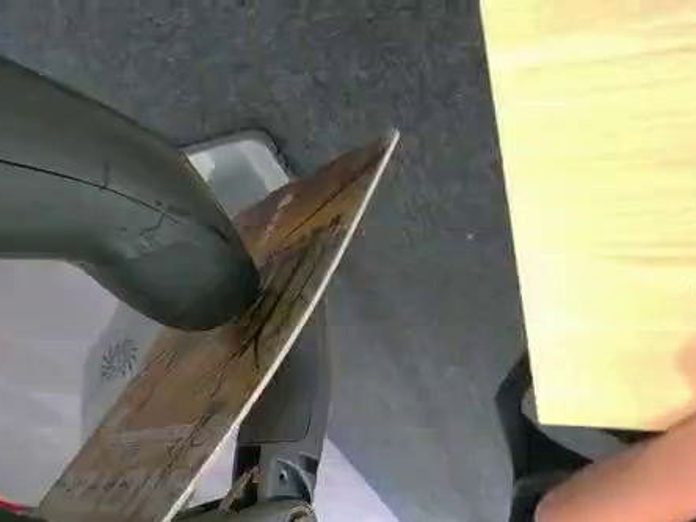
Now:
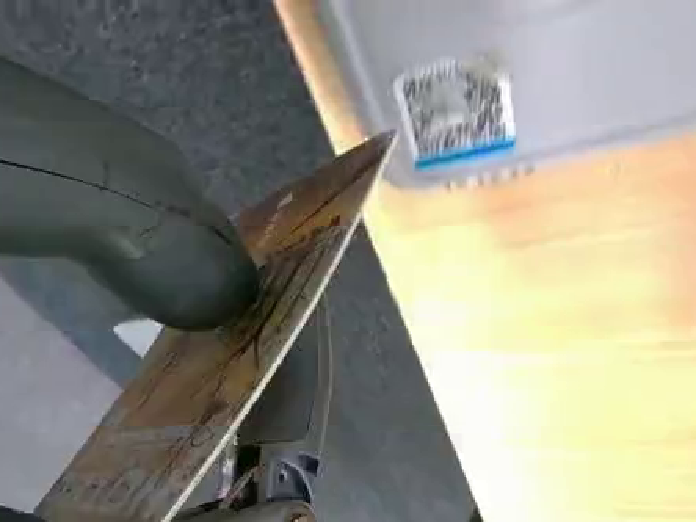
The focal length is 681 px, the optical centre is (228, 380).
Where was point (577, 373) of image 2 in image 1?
[642, 67]
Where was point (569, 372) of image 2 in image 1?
[634, 64]
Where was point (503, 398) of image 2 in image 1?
[562, 103]
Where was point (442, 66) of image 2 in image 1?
out of view
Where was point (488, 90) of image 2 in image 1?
out of view
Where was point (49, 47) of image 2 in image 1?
out of view
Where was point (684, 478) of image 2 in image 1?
out of view
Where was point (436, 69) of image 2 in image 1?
out of view
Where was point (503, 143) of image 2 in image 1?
out of view
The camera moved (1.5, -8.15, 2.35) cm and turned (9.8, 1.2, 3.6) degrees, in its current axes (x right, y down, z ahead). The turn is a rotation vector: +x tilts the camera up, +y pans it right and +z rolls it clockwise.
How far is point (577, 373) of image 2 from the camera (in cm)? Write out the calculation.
Same point in image 1: (642, 67)
Lens distortion: small
Without the rotation = (642, 67) rotated by (-9.8, -1.2, -3.6) degrees = (582, 179)
Disparity in y = 179 - 373 = -194 px
Pixels from centre = 179 - 380 = -201 px
Depth = (focal length * move down - pixels from centre * move ahead) / disparity = (681 * (-8.15) - (-201) * 2.35) / (-194) = (-5550.15 - (-472.35)) / (-194) = -5077.8 / (-194) = 26.2 cm
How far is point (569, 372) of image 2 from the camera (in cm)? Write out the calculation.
Same point in image 1: (634, 64)
Lens distortion: small
Without the rotation = (634, 64) rotated by (-9.8, -1.2, -3.6) degrees = (575, 177)
Disparity in y = 177 - 372 = -195 px
Pixels from centre = 177 - 380 = -203 px
Depth = (focal length * move down - pixels from centre * move ahead) / disparity = (681 * (-8.15) - (-203) * 2.35) / (-195) = (-5550.15 - (-477.05)) / (-195) = -5073.1 / (-195) = 26.0 cm
